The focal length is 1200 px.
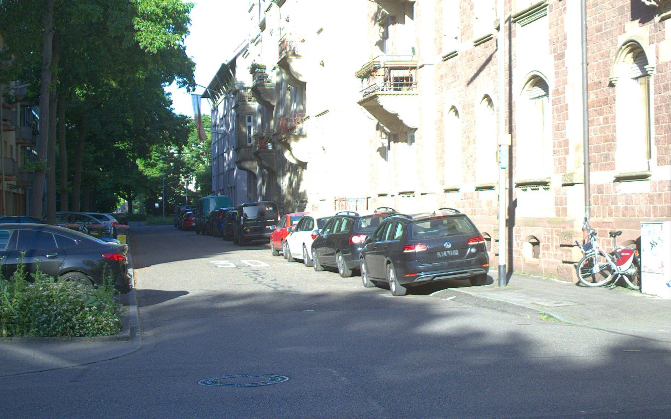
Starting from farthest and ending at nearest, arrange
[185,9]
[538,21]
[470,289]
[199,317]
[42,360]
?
1. [185,9]
2. [538,21]
3. [470,289]
4. [199,317]
5. [42,360]

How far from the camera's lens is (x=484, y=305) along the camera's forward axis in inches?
749

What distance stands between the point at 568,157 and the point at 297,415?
49.5ft

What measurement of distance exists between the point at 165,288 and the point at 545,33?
9356 mm

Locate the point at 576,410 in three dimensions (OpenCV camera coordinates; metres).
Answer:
(1.68, 1.41, 8.26)

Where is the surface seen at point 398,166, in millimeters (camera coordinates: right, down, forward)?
(2156, -1256, 39346)

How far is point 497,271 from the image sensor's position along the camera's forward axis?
81.6ft

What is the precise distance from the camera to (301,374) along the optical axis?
10421 mm

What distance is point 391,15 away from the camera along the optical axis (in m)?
38.9

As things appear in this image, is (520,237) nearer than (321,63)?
Yes

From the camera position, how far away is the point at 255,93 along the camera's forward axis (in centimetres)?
7512

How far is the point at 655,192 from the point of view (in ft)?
63.4

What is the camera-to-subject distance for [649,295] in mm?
18066

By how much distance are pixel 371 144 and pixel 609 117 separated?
1102 inches

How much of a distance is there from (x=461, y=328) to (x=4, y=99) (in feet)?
166

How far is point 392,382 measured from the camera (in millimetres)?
9813

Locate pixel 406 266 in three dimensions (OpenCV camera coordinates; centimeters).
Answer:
(131, 108, 2133)

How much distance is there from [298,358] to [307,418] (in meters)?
3.85

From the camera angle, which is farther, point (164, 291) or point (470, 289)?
point (164, 291)

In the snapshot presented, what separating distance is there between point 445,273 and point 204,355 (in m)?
8.89

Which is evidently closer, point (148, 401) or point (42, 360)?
point (148, 401)

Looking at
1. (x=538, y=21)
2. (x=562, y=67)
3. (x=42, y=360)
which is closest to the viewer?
(x=42, y=360)

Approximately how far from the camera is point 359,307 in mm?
18839
